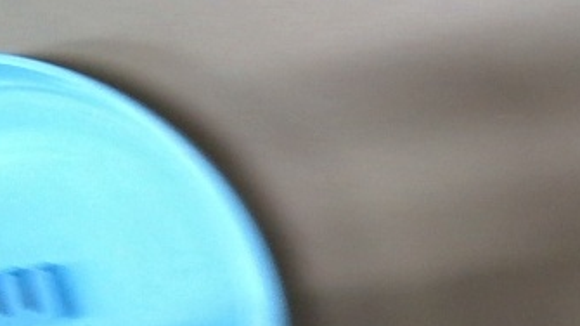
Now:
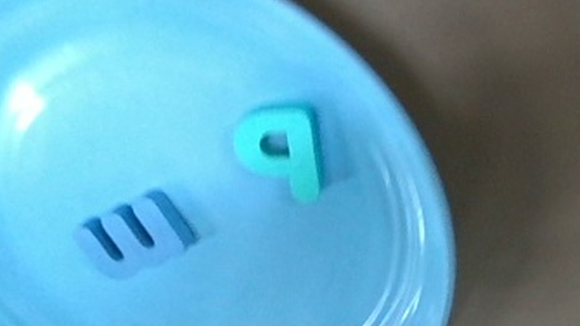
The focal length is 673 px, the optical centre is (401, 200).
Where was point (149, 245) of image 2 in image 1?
[34, 309]
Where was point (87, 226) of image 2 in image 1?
out of view
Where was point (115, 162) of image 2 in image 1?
[25, 233]
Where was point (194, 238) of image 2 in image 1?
[77, 313]
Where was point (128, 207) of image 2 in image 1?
[25, 272]
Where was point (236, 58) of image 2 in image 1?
[148, 177]
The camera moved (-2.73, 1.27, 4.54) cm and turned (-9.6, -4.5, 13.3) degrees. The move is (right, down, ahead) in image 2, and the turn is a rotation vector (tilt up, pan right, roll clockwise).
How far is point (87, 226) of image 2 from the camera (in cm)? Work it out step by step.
Same point in image 1: out of view, so can't triangulate
Estimated depth ≈ 23.0 cm
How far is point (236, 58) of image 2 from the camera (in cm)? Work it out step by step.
Same point in image 1: (148, 177)
Lens distortion: small
Corrected for the turn = (148, 177) rotated by (9.6, 4.5, -13.3) degrees = (192, 118)
Parallax in y = 118 − 58 = 60 px
Pixels from centre = 118 − 200 = -82 px
Depth = (focal length × move down − pixels from centre × move ahead) / parallax = (673 × 1.27 − (-82) × 4.54) / 60 = (854.71 − (-372.28)) / 60 = 1226.99 / 60 = 20.4 cm
